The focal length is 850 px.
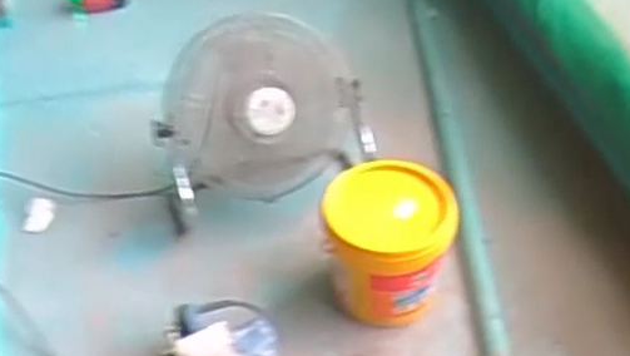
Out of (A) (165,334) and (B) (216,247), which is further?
(B) (216,247)

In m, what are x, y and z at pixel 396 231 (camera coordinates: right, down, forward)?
(0.149, 0.098, 1.551)

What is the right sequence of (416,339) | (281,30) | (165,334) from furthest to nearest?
(281,30) → (416,339) → (165,334)

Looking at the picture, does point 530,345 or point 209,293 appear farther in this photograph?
point 209,293

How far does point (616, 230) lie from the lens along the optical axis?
6.100 feet

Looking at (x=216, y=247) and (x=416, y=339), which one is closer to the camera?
(x=416, y=339)

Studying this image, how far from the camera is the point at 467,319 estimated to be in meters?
1.684

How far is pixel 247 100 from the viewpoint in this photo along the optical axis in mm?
1719

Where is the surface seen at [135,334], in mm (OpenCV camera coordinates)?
(-362, 317, 1749)

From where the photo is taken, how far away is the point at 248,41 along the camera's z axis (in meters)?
1.883

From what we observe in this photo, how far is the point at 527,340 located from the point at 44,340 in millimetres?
940

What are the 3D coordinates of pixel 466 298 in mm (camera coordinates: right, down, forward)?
(307, 245, 1704)

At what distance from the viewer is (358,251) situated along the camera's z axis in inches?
61.00

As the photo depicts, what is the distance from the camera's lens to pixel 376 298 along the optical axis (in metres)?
1.666

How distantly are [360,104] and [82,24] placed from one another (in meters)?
0.842

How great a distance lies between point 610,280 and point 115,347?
1058mm

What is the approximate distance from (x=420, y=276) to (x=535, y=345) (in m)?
0.297

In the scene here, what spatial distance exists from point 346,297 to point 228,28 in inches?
24.66

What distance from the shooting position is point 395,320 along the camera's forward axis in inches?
66.62

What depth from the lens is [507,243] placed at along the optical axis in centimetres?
183.1

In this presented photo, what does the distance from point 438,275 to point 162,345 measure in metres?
0.578

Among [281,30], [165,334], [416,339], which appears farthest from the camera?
[281,30]

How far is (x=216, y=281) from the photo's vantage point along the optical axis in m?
1.884
